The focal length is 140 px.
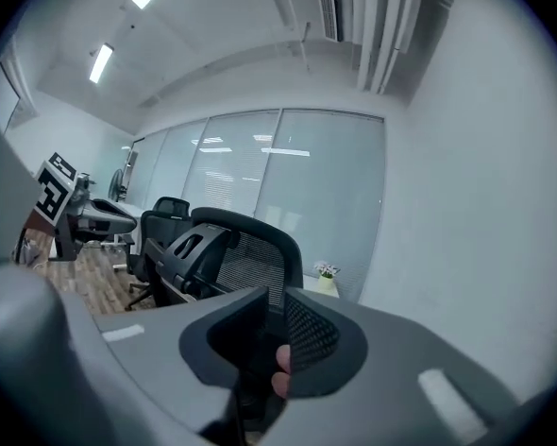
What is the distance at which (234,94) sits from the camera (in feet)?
4.968

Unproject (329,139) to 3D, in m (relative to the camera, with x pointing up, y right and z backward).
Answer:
(0.764, 0.462, -1.158)

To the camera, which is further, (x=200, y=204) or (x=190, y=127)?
(x=190, y=127)

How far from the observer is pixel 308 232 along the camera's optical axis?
1168mm

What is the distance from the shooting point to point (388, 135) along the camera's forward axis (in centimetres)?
98.1

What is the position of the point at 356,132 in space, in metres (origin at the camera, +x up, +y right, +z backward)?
(0.826, 0.715, -1.087)

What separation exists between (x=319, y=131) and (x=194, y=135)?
168.1 cm

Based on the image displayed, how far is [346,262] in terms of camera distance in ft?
3.489

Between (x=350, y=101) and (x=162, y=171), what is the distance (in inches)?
105.86

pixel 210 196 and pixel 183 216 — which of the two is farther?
pixel 210 196

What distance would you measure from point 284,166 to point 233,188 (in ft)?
1.826

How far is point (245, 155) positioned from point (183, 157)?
1.062m

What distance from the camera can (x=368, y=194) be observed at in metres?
1.043

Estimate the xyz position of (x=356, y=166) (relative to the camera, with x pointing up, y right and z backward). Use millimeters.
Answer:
(476, 661, -1081)

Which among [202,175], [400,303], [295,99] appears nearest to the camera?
[400,303]

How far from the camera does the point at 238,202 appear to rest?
137.1cm

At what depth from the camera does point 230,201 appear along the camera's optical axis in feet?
4.583

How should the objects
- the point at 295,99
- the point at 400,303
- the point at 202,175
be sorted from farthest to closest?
the point at 202,175 → the point at 295,99 → the point at 400,303

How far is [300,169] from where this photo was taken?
121.7 centimetres

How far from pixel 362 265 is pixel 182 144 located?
267.5cm

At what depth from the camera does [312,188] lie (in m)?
1.176

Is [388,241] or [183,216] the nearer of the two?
[388,241]

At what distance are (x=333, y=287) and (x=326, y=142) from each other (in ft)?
4.012
